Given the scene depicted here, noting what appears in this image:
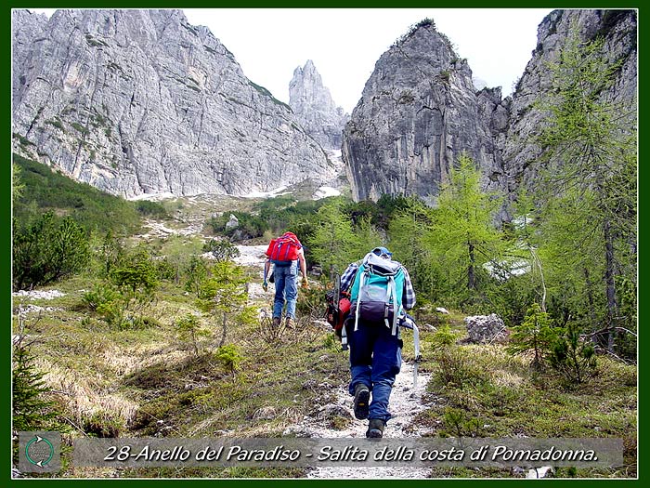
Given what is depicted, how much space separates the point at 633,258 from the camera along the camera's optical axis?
8.27 metres

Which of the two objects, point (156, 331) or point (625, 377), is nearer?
point (625, 377)

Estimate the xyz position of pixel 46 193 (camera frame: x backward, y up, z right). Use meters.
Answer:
(-63.44, 8.03, -44.52)

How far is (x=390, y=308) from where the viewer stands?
12.3 feet

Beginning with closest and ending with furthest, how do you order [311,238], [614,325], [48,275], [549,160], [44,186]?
1. [614,325]
2. [549,160]
3. [48,275]
4. [311,238]
5. [44,186]

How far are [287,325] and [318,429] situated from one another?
14.1ft

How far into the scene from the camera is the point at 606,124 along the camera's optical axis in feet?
26.6

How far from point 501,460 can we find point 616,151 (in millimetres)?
7387

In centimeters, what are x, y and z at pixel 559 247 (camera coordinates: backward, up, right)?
(-974, -9, 576)

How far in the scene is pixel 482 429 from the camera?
3.90 metres

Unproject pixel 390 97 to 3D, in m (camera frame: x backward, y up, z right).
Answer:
(-57.34, 21.23, 9.47)

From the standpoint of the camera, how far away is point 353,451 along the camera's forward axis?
3.60 metres

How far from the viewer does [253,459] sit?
3.67 m

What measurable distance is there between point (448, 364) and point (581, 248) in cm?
517

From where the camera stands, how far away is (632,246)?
28.7ft

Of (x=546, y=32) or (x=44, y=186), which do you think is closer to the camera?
(x=546, y=32)

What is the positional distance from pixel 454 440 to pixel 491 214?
1593 centimetres

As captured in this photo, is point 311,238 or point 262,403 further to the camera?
point 311,238

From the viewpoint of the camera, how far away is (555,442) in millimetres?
3611

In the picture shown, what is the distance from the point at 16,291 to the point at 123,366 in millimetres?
7739

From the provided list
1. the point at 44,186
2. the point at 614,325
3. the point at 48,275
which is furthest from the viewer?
the point at 44,186

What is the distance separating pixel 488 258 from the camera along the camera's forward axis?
16.2m

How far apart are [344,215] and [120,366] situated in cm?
1992
